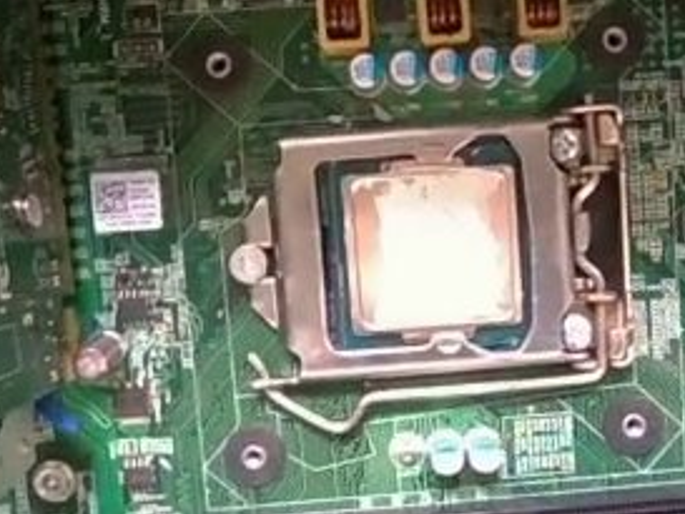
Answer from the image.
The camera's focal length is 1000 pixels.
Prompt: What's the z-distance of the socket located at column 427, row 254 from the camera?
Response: It's roughly 18.6 cm from the lens.

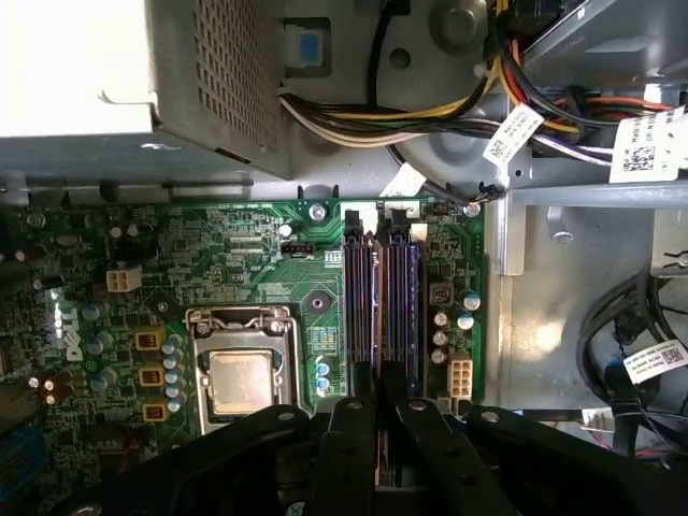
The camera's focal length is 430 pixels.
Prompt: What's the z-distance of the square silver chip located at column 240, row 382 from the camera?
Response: It's roughly 20.6 cm from the lens.

